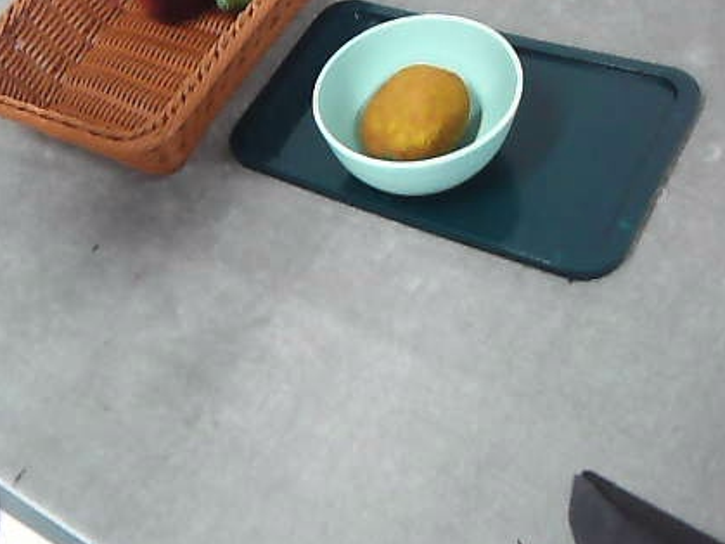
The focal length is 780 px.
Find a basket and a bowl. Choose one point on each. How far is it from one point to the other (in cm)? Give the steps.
Basket: at (75, 63), depth ≈ 60.5 cm
Bowl: at (464, 45), depth ≈ 47.5 cm
Offset in the image plane ≈ 27.2 cm
Depth offset = 60.5 - 47.5 = 13.0 cm
Distance = √(offset in the image plane² + depth offset²) = √(27.2² + 13.0²) = 30.1 cm
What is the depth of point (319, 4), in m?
0.60
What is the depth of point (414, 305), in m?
0.45
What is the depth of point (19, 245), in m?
0.54
